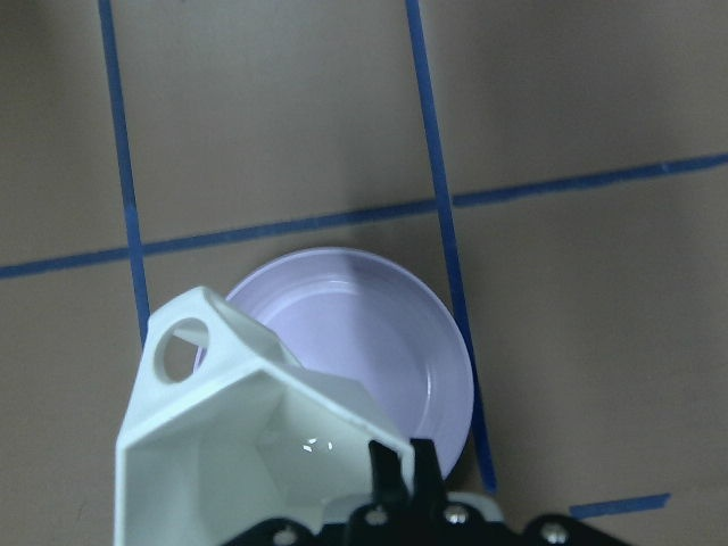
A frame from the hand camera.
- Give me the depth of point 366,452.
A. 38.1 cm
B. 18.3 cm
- B
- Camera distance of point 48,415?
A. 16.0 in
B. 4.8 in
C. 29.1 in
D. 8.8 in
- A
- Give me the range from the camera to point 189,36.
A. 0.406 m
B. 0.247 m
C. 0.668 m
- A
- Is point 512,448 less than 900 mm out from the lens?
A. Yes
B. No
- A
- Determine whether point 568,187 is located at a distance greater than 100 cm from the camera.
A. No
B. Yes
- A
